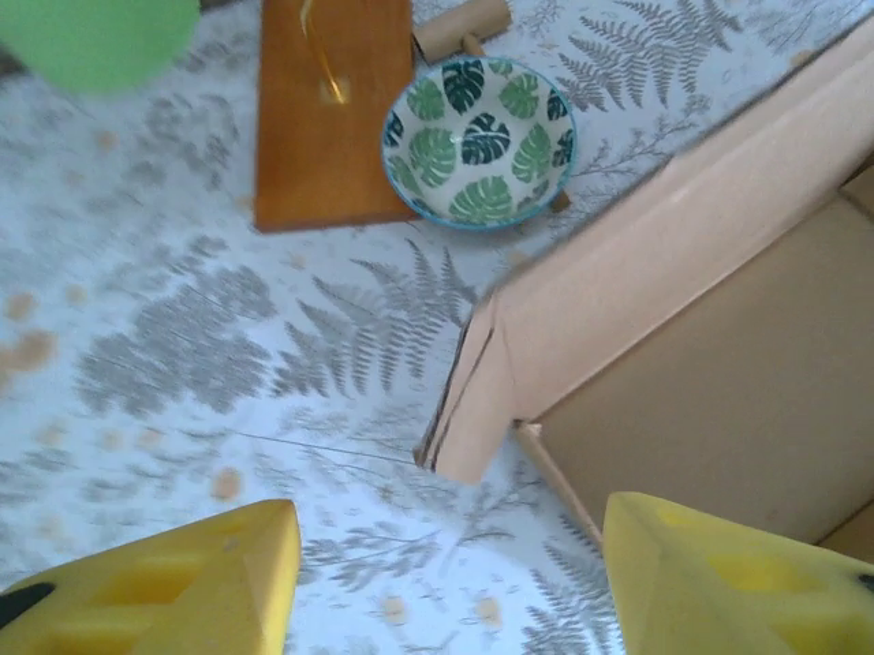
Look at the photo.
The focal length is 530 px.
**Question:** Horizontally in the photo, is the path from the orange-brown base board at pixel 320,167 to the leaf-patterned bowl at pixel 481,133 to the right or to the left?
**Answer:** Right.

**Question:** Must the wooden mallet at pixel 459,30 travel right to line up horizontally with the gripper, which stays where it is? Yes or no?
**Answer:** No.

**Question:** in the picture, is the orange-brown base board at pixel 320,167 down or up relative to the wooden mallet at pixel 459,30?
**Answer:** Down.

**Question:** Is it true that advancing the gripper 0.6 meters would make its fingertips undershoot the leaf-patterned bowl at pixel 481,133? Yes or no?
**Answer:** No.

